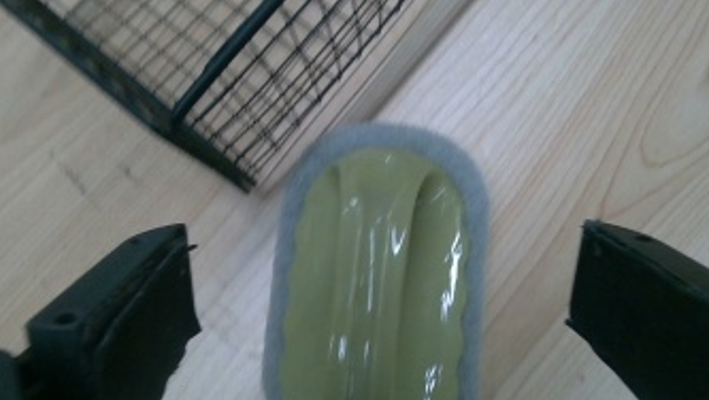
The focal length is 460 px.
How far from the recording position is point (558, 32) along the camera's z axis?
20.4 centimetres

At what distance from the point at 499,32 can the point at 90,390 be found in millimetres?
202

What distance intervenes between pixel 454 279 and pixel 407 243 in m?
0.021

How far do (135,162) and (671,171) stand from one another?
22.8cm

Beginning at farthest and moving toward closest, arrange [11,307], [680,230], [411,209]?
1. [11,307]
2. [680,230]
3. [411,209]

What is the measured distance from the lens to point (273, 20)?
214mm

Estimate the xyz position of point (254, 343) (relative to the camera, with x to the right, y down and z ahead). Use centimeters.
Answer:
(-4.2, 6.1, 19.1)

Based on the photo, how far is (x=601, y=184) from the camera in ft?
0.618

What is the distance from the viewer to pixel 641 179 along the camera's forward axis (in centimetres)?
18.7

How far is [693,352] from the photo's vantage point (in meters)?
0.070

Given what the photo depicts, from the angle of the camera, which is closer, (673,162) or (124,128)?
(673,162)

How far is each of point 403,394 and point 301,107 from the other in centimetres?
12.8

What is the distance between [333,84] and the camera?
0.687 feet

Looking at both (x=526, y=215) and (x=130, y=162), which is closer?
(x=526, y=215)

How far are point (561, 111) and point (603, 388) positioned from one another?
0.110 meters

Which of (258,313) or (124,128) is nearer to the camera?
(258,313)

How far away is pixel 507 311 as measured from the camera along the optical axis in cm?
18.3

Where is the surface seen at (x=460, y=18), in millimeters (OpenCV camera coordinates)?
(47, -80, 210)

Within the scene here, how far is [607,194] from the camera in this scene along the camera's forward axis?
187 mm

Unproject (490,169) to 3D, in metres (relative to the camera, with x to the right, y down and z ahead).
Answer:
(0.056, -0.013, 0.196)

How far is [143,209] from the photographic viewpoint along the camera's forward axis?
0.207 m

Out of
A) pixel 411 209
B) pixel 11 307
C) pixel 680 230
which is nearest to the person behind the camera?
pixel 411 209

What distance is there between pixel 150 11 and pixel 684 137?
24.3 cm
